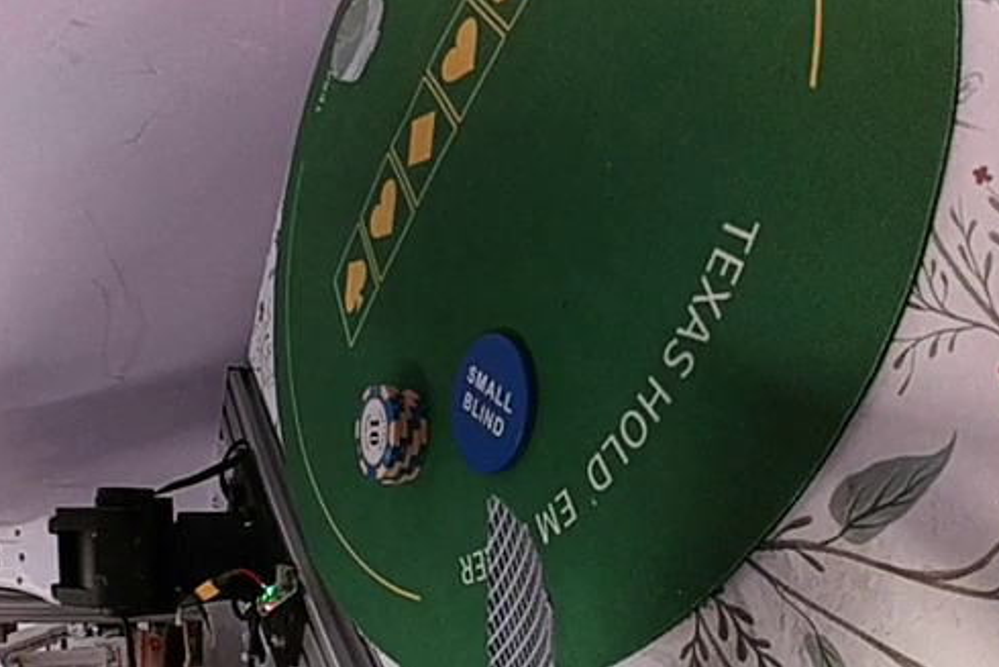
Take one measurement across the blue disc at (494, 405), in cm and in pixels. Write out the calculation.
True size ≈ 4.7 cm
Endpoints: (494, 333), (494, 472)
Size in the image = 472 − 333 = 139 px
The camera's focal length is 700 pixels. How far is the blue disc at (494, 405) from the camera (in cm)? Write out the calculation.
Distance = focal length × true size / size in the image = 700 × 4.7 / 139 = 23.7 cm
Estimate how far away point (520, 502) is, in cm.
22.6
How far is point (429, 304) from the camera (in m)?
0.28
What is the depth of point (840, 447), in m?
0.14
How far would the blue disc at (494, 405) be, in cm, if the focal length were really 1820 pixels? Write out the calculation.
Distance = focal length × true size / size in the image = 1820 × 4.7 / 139 = 61.5 cm
